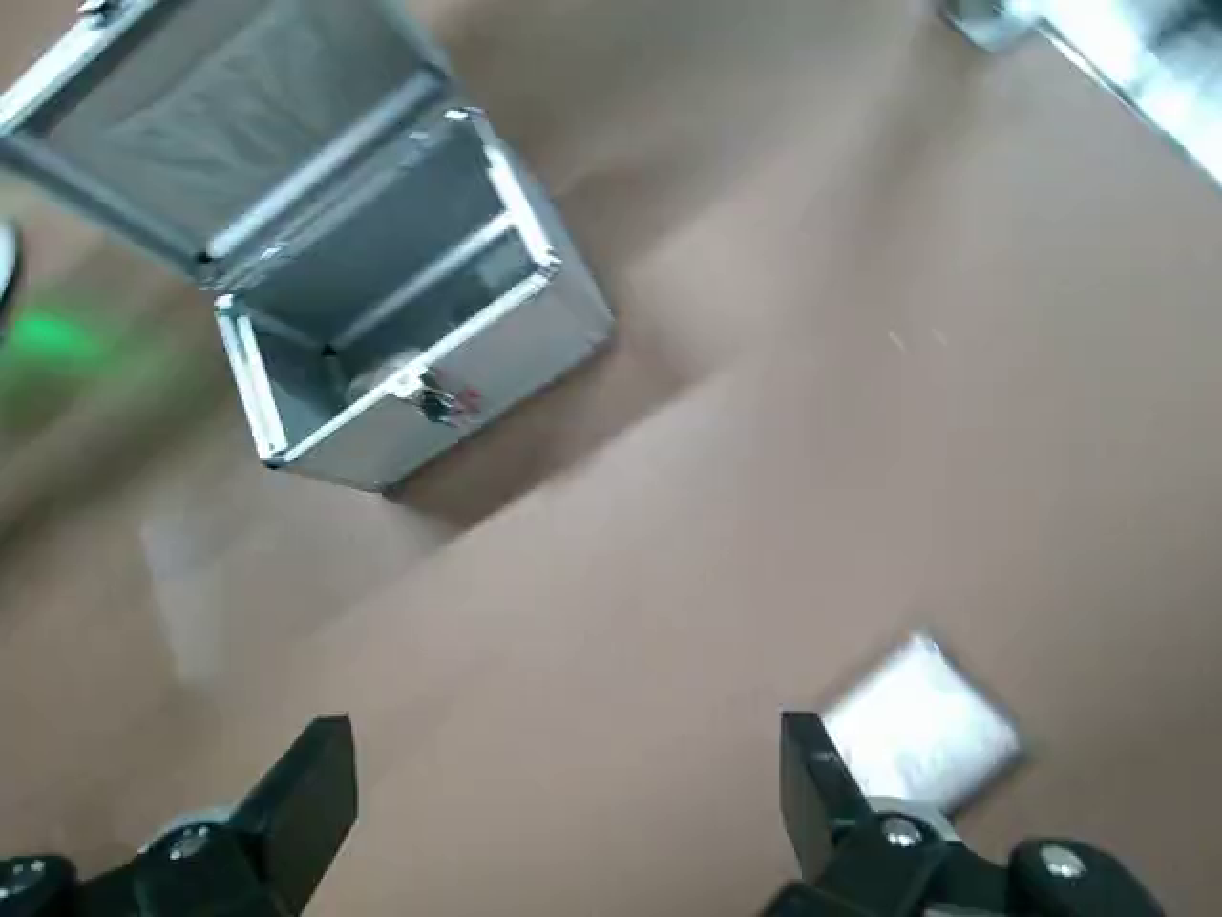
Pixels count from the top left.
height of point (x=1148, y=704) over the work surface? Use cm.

0.0

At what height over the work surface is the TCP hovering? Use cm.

34.4

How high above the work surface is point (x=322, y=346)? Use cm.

3.2

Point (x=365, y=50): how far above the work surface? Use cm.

18.0

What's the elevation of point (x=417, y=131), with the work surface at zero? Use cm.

12.6

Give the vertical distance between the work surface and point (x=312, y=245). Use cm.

11.7

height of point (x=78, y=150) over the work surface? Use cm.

23.7

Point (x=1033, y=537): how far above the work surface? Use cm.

0.0

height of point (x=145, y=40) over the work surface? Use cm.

25.7

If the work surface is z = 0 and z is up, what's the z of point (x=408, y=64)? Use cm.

15.4

